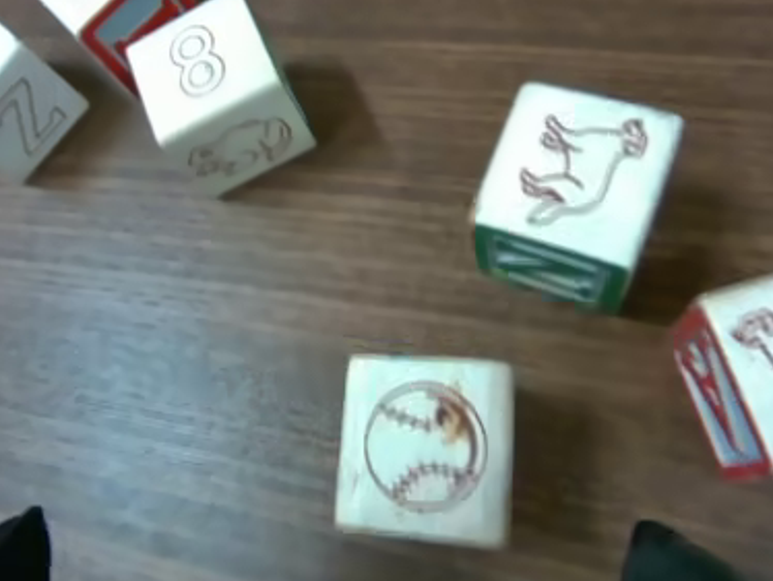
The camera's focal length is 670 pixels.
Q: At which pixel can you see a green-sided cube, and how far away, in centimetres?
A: x=573, y=185, 12.0cm
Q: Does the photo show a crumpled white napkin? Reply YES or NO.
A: NO
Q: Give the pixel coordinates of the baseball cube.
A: x=428, y=451
